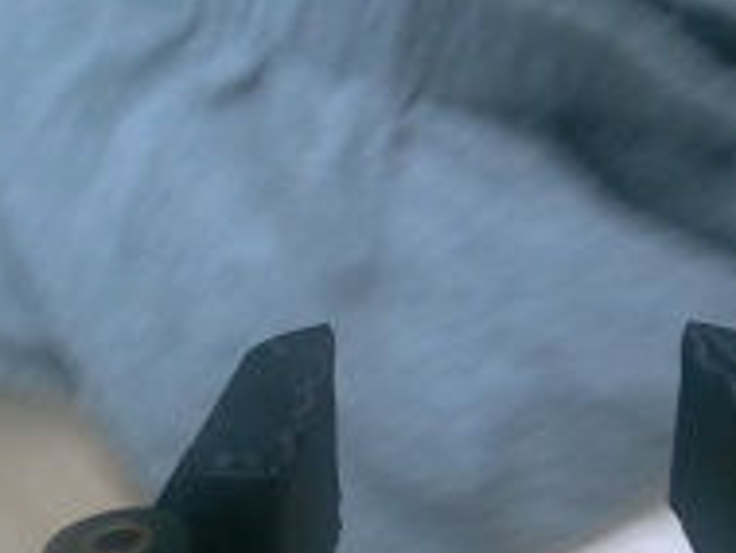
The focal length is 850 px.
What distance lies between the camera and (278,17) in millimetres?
233

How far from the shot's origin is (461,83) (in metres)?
0.209

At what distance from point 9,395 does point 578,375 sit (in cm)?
13.7

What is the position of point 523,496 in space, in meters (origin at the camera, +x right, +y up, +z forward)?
(0.032, -0.046, 0.170)

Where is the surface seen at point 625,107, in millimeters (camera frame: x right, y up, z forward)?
(59, 38, 192)

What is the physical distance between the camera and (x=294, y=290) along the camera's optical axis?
0.193 metres

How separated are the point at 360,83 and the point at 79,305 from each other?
0.087 metres

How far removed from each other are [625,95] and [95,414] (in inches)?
5.67

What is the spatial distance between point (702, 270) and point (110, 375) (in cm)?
13.2

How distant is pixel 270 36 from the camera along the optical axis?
0.760 feet

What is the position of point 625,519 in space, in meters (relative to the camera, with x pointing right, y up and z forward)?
(0.055, -0.052, 0.175)

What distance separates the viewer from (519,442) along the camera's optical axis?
16.9 cm

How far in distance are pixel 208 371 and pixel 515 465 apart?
6.9 cm

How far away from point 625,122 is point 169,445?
0.411ft

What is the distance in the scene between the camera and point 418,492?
0.560 ft

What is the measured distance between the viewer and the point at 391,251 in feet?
0.635

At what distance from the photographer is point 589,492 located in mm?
171

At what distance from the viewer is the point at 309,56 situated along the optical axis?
0.227 m
